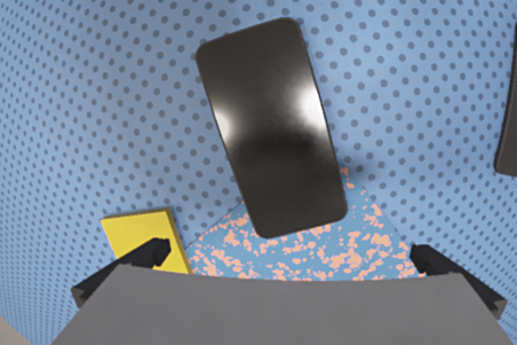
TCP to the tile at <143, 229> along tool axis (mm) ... 90
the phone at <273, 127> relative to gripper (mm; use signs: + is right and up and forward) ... [-13, 40, 90]
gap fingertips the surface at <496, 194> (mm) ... 221
